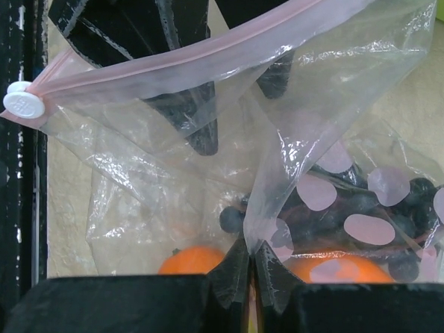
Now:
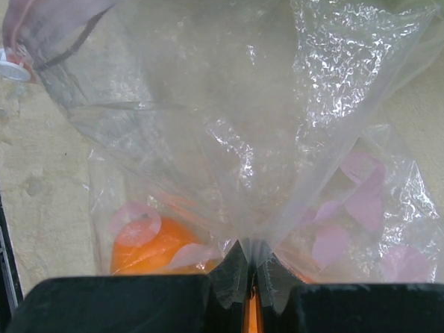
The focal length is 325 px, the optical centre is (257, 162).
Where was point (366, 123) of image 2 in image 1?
[402, 137]
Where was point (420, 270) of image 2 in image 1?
hidden
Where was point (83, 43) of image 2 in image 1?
hidden
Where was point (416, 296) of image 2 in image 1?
on the gripper
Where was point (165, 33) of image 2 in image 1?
hidden
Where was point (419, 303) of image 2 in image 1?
on the gripper
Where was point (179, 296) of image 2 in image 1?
on the gripper
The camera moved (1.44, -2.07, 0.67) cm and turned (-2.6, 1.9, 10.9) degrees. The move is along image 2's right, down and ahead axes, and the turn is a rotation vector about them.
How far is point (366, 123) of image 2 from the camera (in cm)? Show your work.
Same point in image 1: (402, 137)
Lens distortion: small
Corrected for the turn = (402, 137) rotated by (2.6, -1.9, -10.9) degrees = (382, 97)
Disparity in y = 97 − 123 = -26 px
Pixels from centre = 97 − 162 = -65 px
Depth = (focal length × move down − pixels from centre × move ahead) ÷ disparity = (325 × (-2.07) − (-65) × 0.67) ÷ (-26) = (-672.75 − (-43.55)) ÷ (-26) = -629.2 ÷ (-26) = 24.2 cm
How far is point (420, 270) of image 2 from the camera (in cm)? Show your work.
Same point in image 1: hidden, so can't triangulate
Estimated depth ≈ 22.9 cm
